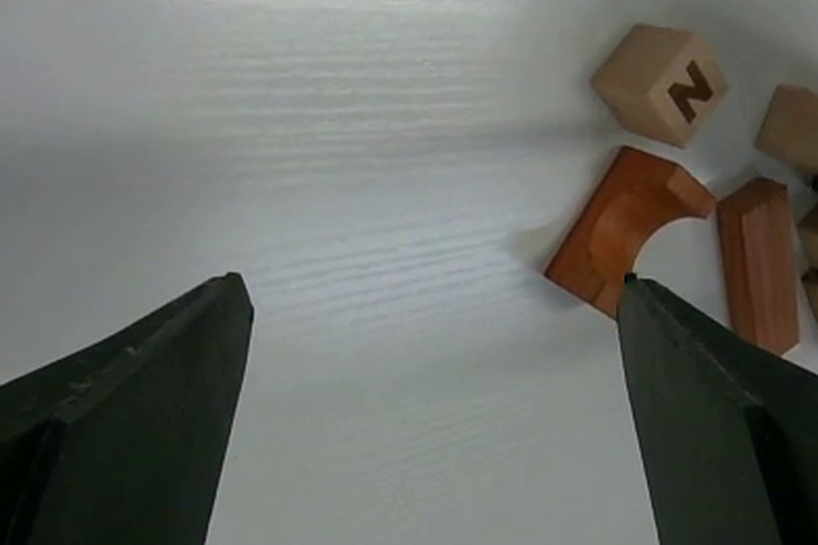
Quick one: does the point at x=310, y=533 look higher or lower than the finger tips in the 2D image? lower
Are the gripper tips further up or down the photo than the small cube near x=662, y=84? down
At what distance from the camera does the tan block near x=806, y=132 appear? roughly 13.7 inches
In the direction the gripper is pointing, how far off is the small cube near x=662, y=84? roughly 4.9 inches
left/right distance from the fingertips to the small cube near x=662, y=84 2.9 inches to the right
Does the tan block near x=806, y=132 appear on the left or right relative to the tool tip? right
